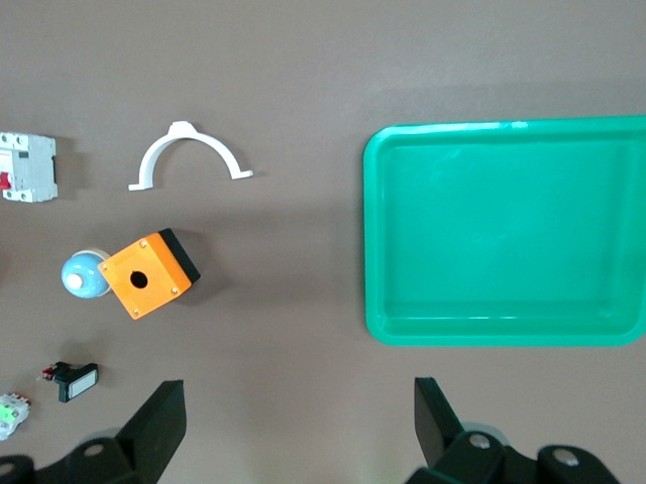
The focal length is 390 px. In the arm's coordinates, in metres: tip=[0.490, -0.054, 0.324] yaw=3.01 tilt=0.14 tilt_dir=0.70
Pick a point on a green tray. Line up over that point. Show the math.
Green tray: at (506, 226)
Where the gripper would land: (339, 233)
Gap right in the picture: about 0.200 m
Gap up in the picture: about 0.010 m
Picture right, in the arm's axes = (cos(yaw), sin(yaw)) = (cos(3.01), sin(3.01)) = (-0.991, 0.131)
Picture up, in the arm's axes = (-sin(yaw), cos(yaw)) = (-0.131, -0.991)
Move = gap right * picture right + gap up * picture up = 0.200 * (-0.991, 0.131) + 0.010 * (-0.131, -0.991) = (-0.200, 0.016) m
Target = tip + move = (0.490, -0.054) + (-0.200, 0.016) = (0.290, -0.038) m
Distance to move = sqrt((-0.200)^2 + 0.016^2) = 0.201 m
Lined up already (within 0.02 m)? 0.201 >= 0.02, so no
